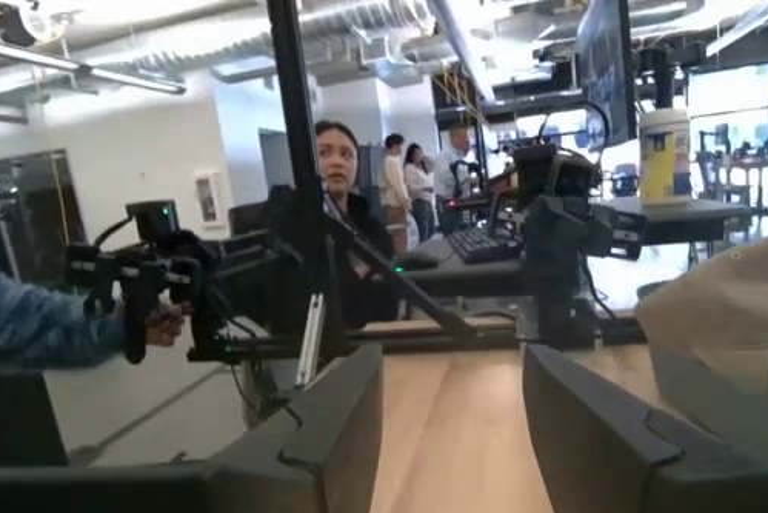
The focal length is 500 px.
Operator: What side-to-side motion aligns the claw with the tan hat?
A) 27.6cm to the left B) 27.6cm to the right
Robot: B
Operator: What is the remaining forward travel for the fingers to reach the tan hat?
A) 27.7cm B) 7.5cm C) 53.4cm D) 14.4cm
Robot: A
